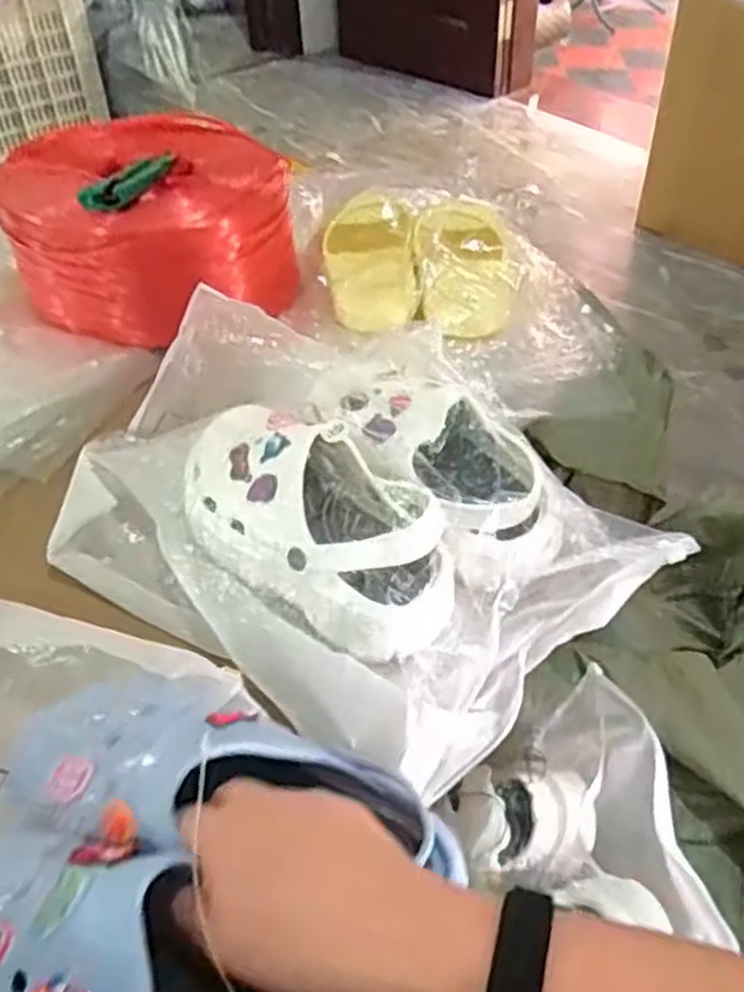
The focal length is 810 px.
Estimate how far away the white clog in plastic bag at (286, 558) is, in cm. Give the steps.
Edges: (197, 439), (450, 620)
Physical size parallel to the image plane ≈ 22.4 cm
Size in the image = √((450 - 197)² + (620 - 439)²) = 311 px
Depth = focal length · physical size / size in the image = 810 · 22.4 / 311 = 58.3 cm
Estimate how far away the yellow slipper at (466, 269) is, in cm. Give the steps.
Edges: (464, 199), (464, 340)
Physical size parallel to the image plane ≈ 14.2 cm
Size in the image = 340 - 199 = 141 px
Depth = focal length · physical size / size in the image = 810 · 14.2 / 141 = 81.6 cm
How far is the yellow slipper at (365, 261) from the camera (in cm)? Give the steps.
Edges: (370, 190), (370, 333)
Physical size parallel to the image plane ≈ 15.0 cm
Size in the image = 333 - 190 = 143 px
Depth = focal length · physical size / size in the image = 810 · 15.0 / 143 = 85.0 cm
